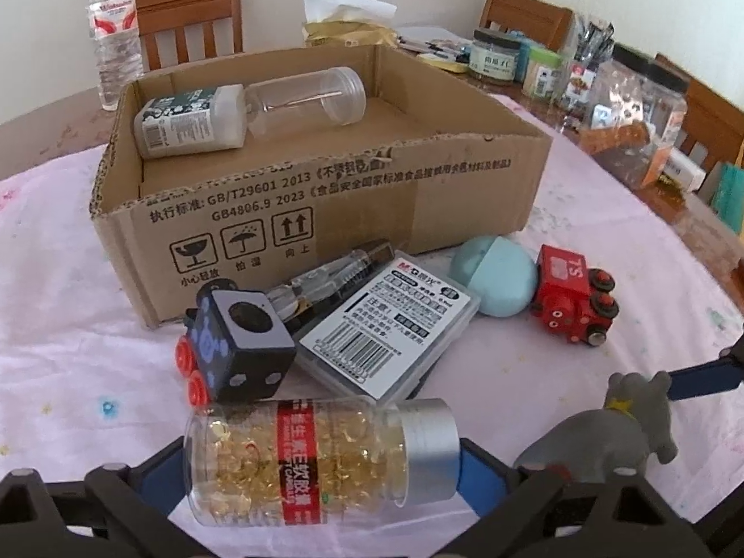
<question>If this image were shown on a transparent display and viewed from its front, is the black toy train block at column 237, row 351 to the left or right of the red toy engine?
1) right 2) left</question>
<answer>2</answer>
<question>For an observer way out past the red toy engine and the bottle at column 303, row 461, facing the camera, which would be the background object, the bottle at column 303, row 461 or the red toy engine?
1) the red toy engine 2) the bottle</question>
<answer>2</answer>
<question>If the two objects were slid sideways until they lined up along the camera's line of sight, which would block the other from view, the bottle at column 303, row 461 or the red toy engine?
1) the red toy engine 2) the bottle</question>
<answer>2</answer>
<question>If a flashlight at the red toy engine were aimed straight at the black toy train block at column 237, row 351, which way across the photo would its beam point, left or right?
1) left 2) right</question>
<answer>1</answer>
